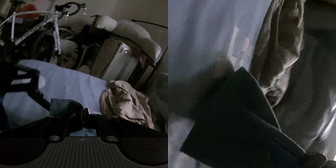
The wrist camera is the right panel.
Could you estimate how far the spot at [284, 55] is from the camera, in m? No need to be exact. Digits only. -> 0.38
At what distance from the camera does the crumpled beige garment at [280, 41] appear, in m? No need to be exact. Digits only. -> 0.40
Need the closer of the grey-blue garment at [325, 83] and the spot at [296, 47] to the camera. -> spot at [296, 47]
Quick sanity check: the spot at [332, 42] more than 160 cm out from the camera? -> Nope
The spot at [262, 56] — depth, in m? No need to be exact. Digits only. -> 0.39
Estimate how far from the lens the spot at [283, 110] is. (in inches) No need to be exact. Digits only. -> 28
